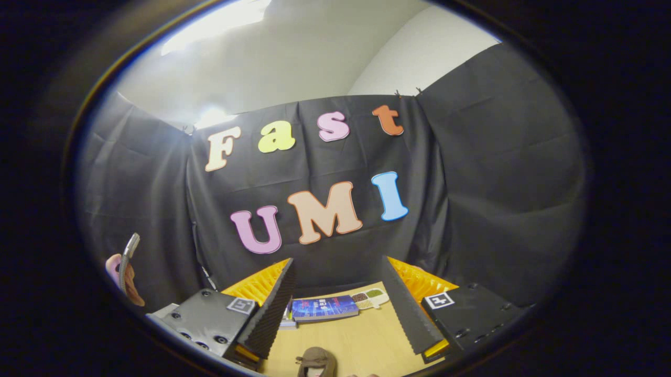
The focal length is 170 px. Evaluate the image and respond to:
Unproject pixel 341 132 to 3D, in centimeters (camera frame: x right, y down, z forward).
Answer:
(1.0, -44.9, 101.0)

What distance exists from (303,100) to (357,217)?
98.3cm

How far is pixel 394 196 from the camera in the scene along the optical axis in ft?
3.12

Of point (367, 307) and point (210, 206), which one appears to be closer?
point (367, 307)

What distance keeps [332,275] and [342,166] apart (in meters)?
0.72

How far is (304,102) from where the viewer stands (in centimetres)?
103.2

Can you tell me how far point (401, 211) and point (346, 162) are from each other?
0.45m

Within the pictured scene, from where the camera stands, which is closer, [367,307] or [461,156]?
[367,307]

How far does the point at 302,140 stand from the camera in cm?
98.2

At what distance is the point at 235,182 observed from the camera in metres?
0.91

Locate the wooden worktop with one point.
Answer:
(356, 334)

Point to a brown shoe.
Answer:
(316,362)

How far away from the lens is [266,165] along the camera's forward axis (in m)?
0.94

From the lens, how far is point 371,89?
1944mm

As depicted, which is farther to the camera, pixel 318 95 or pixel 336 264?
pixel 318 95

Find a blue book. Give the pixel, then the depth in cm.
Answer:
[324,307], 55.2 cm

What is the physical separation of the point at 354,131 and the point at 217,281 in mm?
1453

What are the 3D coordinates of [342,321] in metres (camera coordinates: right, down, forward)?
(0.010, 0.538, 0.470)

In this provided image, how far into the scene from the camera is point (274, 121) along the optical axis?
99.8 cm

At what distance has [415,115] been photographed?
99.5 centimetres
